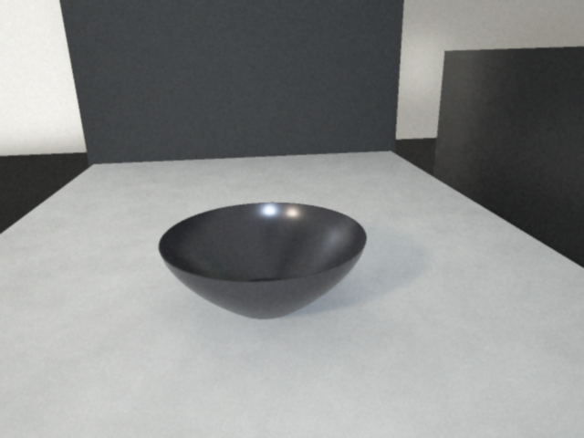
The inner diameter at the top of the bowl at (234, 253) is 20.2 cm.
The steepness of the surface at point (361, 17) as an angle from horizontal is 90 deg.
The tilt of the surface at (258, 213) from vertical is 24 deg.
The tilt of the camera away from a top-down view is 70 deg.
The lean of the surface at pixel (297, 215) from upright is 27 deg.
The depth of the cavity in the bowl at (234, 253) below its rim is 7.2 cm.
